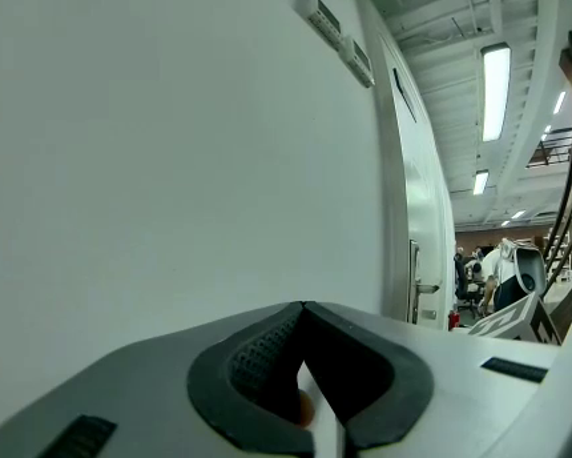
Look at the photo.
### Let me know the depth of point 317,97. In cm, please. Just the number.
21.2

### How much is the distance from point 317,97 to point 234,40, in cm? Just the number.
11.8

### When you look at this picture and think about how far things are from the camera, which would you say is nearer, point 234,40 or point 483,156?
point 234,40

